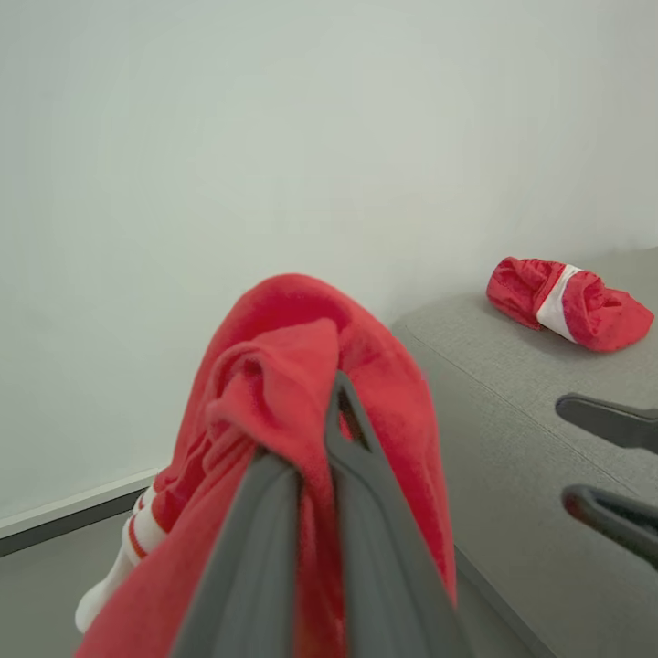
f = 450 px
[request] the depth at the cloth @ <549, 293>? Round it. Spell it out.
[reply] Fifty-six centimetres.
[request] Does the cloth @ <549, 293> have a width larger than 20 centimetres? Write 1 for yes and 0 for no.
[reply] 0
